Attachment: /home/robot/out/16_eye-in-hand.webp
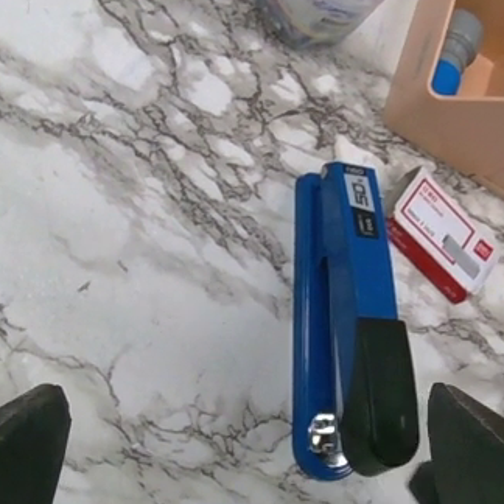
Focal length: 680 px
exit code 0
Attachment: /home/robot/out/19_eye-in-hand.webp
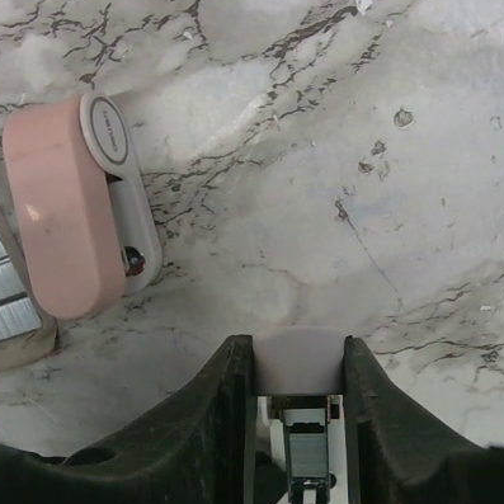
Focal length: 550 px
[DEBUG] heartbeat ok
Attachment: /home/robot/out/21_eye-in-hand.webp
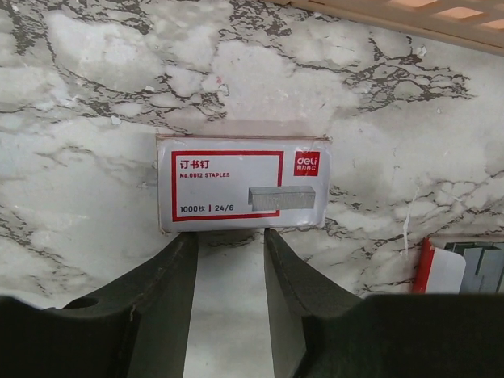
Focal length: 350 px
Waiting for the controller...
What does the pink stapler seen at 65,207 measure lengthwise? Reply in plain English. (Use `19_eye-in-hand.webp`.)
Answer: Lengthwise, the pink stapler seen at 65,207 comes in at around 6.0 cm.
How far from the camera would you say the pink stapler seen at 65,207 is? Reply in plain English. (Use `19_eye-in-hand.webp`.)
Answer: The camera sees the pink stapler seen at 65,207 at a depth of 15.4 cm.
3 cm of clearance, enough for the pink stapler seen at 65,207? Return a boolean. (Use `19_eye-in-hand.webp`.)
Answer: false
